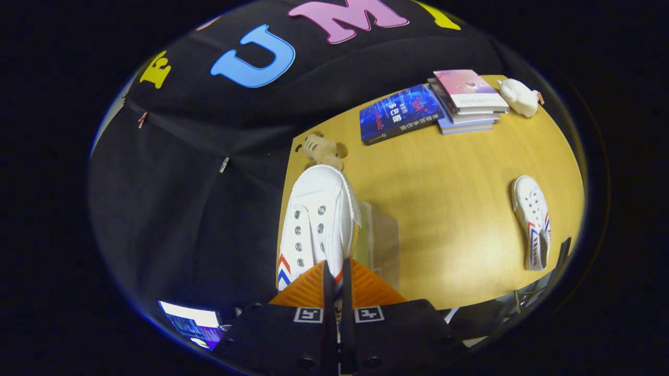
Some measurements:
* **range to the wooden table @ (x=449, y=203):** 0.330 metres
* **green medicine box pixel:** not in frame
